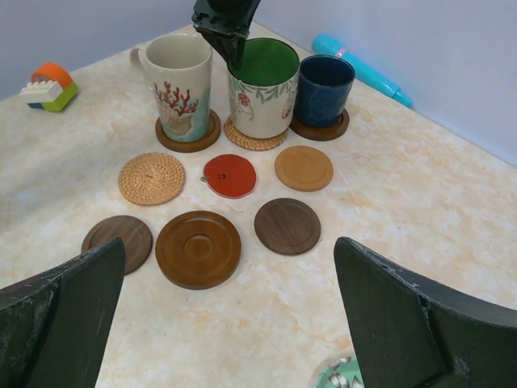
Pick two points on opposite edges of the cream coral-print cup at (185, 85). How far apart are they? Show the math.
Actual size: about 15.2 cm
Edges: (165, 36), (206, 133)
Apparent size = sqrt((206 - 165)^2 + (133 - 36)^2) = 105 px
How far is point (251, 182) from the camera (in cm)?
52.4
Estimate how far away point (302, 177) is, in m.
0.529
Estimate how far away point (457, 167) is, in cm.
55.7
